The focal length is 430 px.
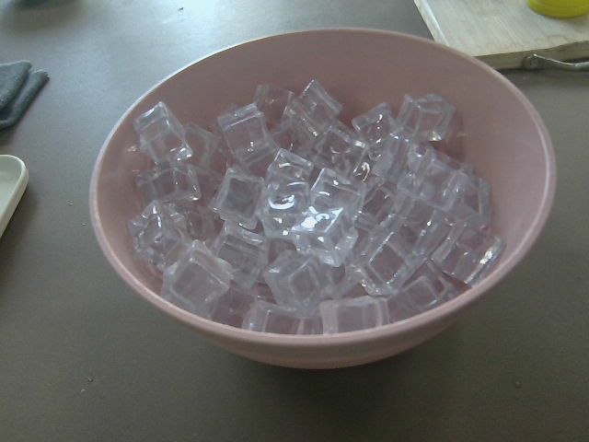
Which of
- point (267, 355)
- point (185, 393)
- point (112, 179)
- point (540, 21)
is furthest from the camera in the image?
point (540, 21)

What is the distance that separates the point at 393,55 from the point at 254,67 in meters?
0.082

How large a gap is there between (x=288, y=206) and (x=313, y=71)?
0.096 m

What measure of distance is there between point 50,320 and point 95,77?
0.926 feet

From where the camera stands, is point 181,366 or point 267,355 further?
point 181,366

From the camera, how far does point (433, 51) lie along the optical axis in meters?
0.232

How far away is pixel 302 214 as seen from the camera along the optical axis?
0.212 m

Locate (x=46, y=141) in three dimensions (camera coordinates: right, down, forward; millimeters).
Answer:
(-221, -73, 380)

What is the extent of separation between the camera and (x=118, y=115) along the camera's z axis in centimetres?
39.3

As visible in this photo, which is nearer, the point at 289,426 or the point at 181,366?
the point at 289,426

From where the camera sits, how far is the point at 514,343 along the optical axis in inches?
8.78

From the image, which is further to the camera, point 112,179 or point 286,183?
point 286,183

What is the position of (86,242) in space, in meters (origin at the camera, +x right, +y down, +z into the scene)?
(-0.145, 0.013, 0.298)

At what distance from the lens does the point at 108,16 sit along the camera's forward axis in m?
0.535

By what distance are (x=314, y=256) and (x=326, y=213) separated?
23mm

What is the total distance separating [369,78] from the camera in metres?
0.255

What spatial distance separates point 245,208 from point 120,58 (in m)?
0.337

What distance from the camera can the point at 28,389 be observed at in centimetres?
23.4

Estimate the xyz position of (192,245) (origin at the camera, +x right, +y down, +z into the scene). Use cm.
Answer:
(-4.6, 1.0, 19.3)

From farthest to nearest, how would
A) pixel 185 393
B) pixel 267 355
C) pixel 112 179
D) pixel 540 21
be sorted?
pixel 540 21 → pixel 185 393 → pixel 112 179 → pixel 267 355

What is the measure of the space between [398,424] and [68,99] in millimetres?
409

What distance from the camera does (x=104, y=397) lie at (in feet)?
0.746

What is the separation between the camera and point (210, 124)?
25.4 cm
